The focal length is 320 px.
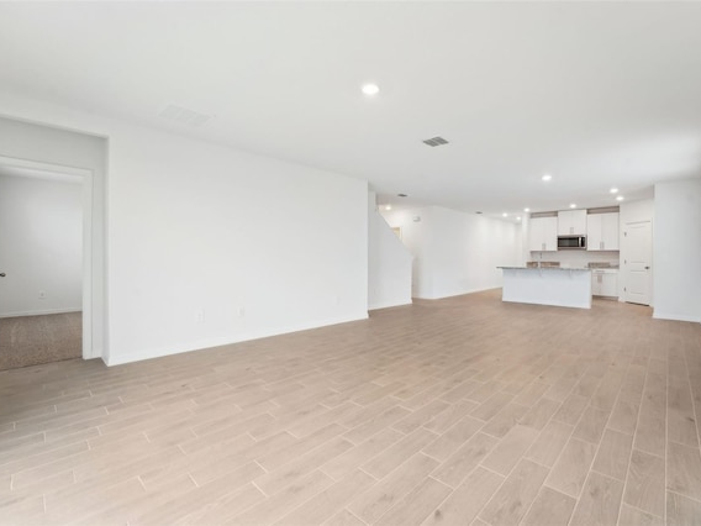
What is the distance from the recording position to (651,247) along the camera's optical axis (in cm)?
794

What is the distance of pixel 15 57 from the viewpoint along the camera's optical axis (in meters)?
2.60

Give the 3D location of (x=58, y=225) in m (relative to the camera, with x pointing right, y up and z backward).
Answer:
(-6.09, 0.78, -7.08)

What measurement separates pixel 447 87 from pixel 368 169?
2.84 meters

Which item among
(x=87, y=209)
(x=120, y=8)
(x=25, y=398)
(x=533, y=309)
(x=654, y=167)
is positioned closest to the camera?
(x=120, y=8)

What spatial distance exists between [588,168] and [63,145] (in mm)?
7264

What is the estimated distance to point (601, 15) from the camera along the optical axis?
192 cm

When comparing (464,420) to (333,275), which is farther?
(333,275)

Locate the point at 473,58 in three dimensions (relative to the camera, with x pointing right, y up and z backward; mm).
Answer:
(929, 1534, -2403)

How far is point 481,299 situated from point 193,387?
8.03 meters

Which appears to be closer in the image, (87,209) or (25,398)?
(25,398)

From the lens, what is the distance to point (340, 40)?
89.1 inches

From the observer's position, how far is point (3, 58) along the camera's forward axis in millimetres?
2620

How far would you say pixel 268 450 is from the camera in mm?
2067

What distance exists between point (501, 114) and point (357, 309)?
4180 millimetres

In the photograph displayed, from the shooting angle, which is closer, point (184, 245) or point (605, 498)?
point (605, 498)

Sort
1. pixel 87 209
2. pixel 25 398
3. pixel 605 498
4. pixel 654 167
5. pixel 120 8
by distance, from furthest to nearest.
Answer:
1. pixel 654 167
2. pixel 87 209
3. pixel 25 398
4. pixel 120 8
5. pixel 605 498

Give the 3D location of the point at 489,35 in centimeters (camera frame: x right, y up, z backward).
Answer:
(94, 153, -214)

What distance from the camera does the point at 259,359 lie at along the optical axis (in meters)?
3.88

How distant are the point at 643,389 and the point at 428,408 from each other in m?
2.08

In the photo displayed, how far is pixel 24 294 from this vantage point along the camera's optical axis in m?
6.73

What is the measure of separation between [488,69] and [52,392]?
4.68 metres

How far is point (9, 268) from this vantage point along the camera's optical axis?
661 cm
